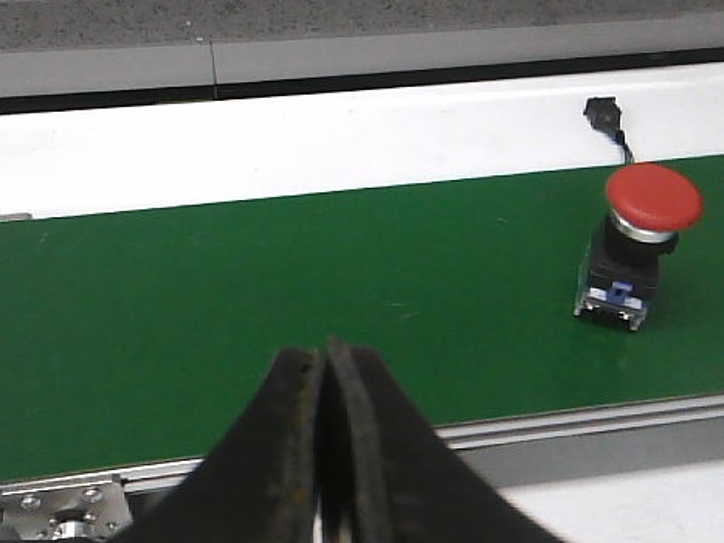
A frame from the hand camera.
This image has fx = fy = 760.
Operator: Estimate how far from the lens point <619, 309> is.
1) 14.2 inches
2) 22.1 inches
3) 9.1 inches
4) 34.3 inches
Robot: 1)
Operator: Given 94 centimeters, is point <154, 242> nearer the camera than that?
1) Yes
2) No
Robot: 1)
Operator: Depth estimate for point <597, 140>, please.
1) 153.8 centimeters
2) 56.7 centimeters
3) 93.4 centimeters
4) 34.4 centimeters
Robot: 2)
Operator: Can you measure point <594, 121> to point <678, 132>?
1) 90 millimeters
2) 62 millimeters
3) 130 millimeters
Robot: 2)
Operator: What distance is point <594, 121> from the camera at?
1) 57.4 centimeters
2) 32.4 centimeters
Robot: 1)
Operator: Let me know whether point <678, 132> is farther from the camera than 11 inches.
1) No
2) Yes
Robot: 2)
